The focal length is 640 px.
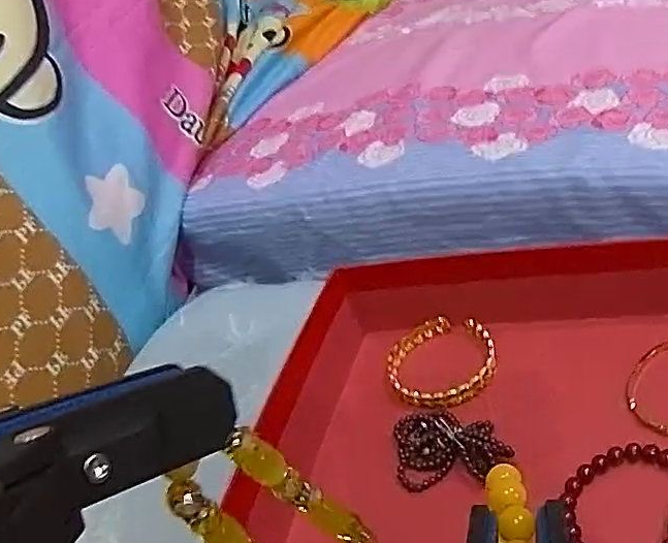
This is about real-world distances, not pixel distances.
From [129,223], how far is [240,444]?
396 mm

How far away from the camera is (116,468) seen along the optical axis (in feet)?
0.362

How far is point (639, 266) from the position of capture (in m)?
0.280

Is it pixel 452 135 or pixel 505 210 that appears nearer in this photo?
pixel 505 210

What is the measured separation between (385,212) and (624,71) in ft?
0.719

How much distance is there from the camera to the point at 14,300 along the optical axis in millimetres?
409

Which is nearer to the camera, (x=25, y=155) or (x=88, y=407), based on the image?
(x=88, y=407)

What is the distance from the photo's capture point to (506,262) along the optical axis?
0.309 m

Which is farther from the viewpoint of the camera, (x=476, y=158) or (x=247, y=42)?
(x=247, y=42)

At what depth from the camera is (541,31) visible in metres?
0.569

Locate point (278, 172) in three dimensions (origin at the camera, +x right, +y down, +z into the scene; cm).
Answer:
(-4.7, -8.0, 51.7)

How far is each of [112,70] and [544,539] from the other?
20.95 inches

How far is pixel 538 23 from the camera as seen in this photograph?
591 mm

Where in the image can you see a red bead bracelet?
(635,512)

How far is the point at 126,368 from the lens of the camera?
48.1cm

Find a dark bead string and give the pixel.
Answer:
(449, 450)

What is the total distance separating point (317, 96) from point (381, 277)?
33.8 cm

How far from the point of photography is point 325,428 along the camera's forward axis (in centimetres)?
32.5

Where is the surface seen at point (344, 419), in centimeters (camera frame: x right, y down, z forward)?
(0.4, 7.6, 32.8)
